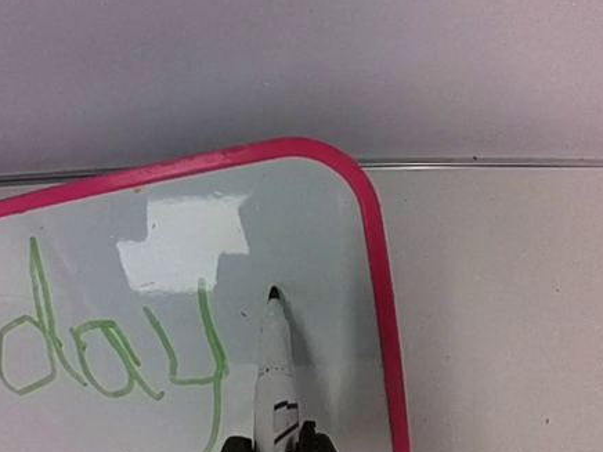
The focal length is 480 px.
Between the surface at <205, 18> and the surface at <513, 358>, which is at greater depth?
Answer:
surface at <205, 18>
Check if the surface at <529, 357> is closer to camera than the surface at <108, 402>.
Answer:
Nope.
Now find how far the surface at <585, 382> is from the surface at <307, 402>. (Unit: meters)
Answer:
0.262
What is the distance between the surface at <108, 402> and the surface at <32, 253>, measured point to point? (Unit: meters)
Answer:
0.058
